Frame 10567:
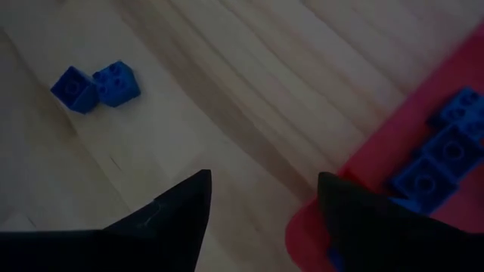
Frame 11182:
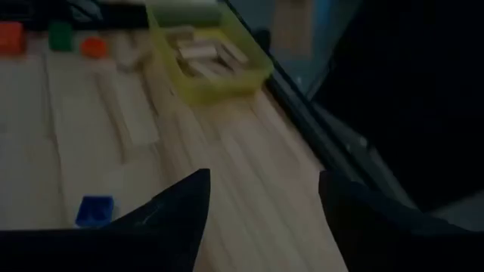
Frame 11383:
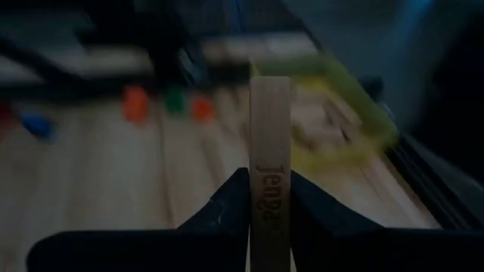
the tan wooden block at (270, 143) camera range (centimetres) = 8.7
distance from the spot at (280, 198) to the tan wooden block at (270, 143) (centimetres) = 1.9
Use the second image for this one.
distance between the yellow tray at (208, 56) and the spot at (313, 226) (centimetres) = 36.5
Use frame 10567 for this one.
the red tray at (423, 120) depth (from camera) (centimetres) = 20.7
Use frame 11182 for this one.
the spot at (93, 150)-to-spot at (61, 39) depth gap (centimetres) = 9.6
